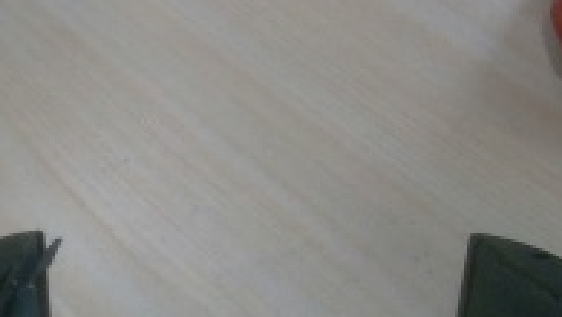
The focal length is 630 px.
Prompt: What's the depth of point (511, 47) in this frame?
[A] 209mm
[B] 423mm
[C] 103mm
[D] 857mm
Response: [A] 209mm

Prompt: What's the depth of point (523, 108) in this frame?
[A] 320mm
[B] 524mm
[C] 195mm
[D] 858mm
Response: [C] 195mm

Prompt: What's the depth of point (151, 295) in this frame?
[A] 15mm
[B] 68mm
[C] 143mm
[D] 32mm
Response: [C] 143mm

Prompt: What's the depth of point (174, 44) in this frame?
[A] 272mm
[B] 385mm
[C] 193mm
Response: [C] 193mm

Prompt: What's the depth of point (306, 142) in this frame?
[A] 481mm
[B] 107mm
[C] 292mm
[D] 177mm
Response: [D] 177mm

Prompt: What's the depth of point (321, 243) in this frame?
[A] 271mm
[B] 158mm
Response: [B] 158mm

